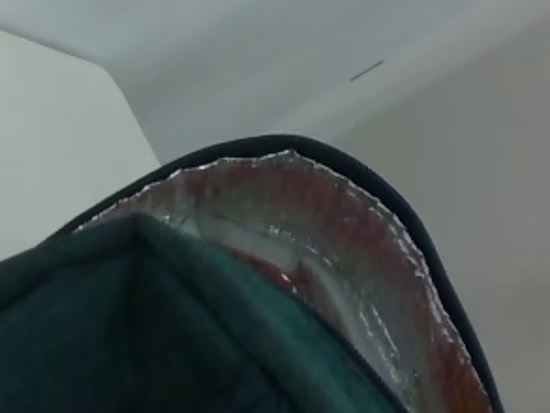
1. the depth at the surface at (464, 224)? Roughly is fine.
144cm
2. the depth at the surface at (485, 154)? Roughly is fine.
143cm
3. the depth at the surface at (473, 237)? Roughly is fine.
144cm
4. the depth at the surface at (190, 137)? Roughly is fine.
112cm
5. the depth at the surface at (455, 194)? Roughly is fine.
144cm
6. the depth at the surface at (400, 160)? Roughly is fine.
144cm
